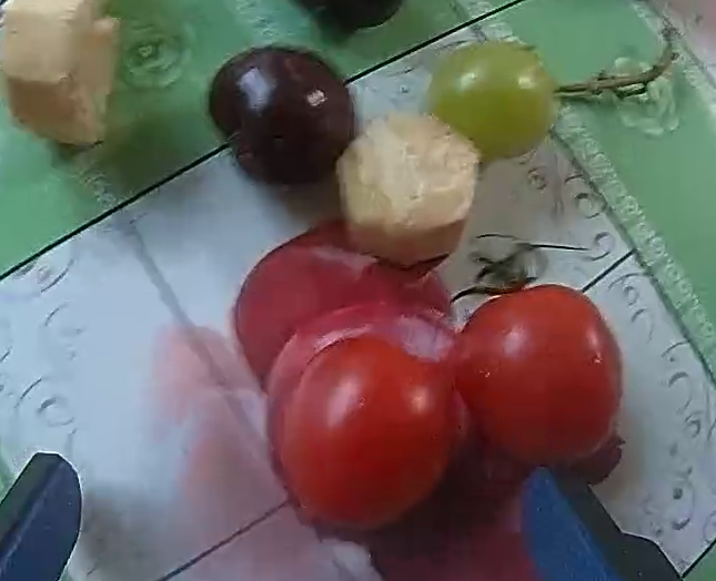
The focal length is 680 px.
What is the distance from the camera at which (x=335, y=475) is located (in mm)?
109

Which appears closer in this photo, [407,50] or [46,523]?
[46,523]

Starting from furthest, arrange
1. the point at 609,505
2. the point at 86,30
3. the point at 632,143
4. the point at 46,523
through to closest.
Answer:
the point at 632,143 → the point at 609,505 → the point at 86,30 → the point at 46,523

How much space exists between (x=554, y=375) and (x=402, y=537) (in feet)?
0.14

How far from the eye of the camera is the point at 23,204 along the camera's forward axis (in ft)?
0.43

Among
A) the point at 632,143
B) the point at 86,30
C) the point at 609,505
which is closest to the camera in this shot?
the point at 86,30

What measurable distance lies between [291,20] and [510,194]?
65 millimetres

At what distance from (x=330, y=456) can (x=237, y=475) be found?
2.6cm

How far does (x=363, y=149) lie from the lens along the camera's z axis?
12.6cm

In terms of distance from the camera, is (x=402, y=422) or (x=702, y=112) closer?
(x=402, y=422)

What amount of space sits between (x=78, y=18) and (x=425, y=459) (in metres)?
0.10

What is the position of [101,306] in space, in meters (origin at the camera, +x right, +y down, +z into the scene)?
(-0.051, 0.003, 0.129)

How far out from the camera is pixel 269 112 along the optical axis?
0.399 feet

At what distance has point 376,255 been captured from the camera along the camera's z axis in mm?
140

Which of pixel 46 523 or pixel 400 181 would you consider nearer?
pixel 46 523

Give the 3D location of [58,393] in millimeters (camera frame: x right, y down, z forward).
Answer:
(-58, 20, 123)

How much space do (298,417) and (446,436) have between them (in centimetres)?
2.6

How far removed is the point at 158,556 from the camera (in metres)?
0.12

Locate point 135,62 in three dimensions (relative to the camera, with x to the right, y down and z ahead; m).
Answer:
(-0.049, -0.052, 0.142)

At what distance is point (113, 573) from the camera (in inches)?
4.58

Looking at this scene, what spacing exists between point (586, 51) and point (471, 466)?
11.0 centimetres

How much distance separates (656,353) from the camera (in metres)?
0.15

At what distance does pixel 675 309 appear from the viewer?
0.497 ft
